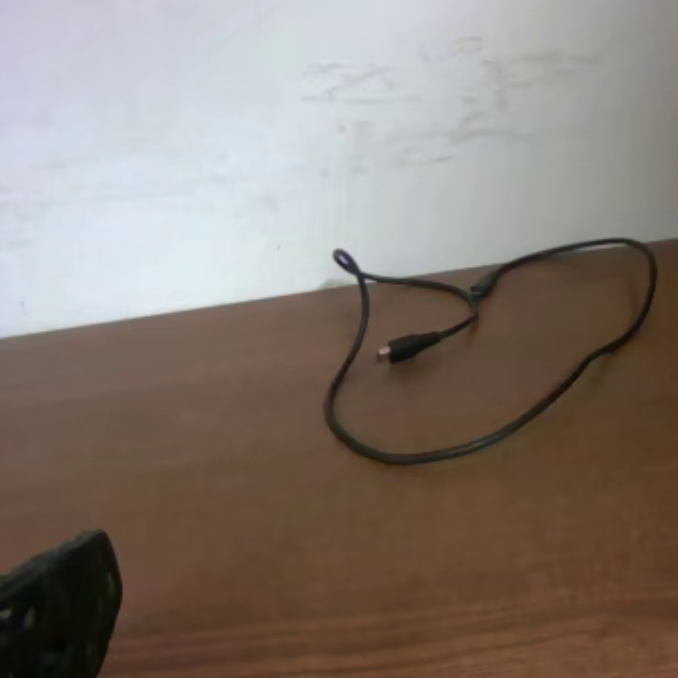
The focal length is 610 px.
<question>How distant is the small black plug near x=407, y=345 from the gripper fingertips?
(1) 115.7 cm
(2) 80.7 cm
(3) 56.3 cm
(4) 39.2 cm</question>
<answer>4</answer>
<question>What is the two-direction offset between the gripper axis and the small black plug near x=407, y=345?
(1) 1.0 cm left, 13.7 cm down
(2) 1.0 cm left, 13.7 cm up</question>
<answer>1</answer>
